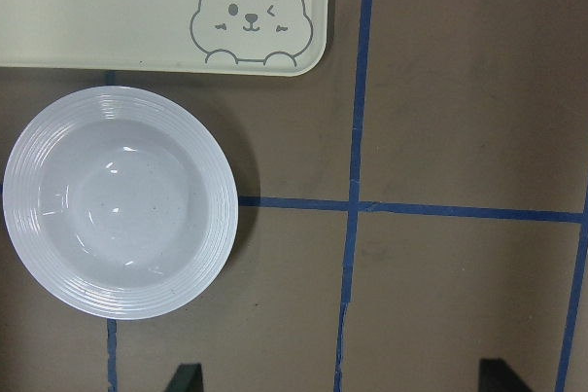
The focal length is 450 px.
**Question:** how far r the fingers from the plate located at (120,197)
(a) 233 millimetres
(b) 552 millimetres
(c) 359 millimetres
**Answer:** (c) 359 millimetres

